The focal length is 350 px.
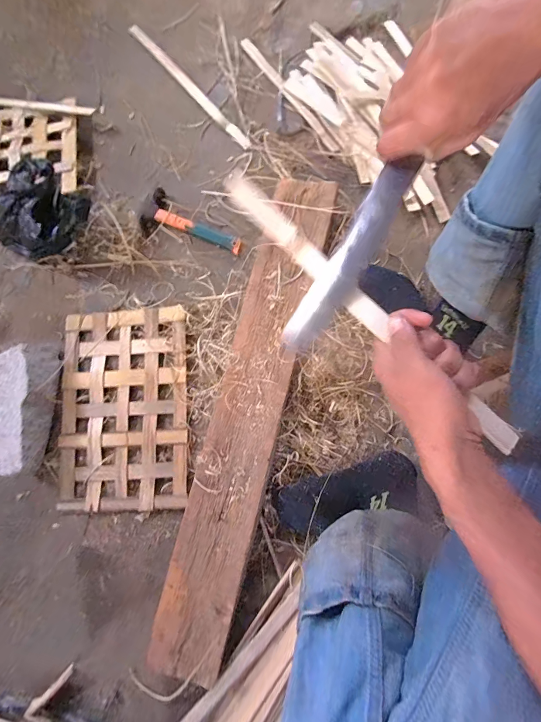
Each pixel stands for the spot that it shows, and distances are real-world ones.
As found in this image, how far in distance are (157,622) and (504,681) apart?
1.522ft

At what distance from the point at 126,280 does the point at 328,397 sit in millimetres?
437

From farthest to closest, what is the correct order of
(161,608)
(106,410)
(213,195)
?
1. (213,195)
2. (106,410)
3. (161,608)

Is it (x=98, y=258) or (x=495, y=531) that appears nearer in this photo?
(x=495, y=531)

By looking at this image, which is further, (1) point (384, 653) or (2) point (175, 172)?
(2) point (175, 172)

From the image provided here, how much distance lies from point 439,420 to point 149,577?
1.812 ft

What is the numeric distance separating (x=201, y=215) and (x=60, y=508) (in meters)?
0.59

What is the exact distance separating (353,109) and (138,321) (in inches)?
23.96

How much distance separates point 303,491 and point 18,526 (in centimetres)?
48.8

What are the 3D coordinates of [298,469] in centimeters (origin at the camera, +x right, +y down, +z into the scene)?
(4.6, 18.2, 57.9)

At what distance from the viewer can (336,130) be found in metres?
0.71

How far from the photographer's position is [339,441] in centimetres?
59.0

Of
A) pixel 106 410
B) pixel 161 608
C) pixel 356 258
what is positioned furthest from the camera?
pixel 106 410

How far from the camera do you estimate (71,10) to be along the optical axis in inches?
31.95

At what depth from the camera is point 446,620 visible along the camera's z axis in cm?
29.4

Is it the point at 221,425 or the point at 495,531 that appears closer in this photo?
the point at 495,531

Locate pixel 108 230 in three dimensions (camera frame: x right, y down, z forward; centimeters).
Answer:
(-31.8, -25.5, 67.9)

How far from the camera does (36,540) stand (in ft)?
1.91

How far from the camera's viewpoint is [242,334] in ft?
1.95

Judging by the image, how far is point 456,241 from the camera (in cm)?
44.5

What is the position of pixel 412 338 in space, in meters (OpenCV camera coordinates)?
(0.114, -0.018, 0.277)

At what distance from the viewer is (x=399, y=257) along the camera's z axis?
0.66 metres

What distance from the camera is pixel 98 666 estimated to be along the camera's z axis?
0.55 meters
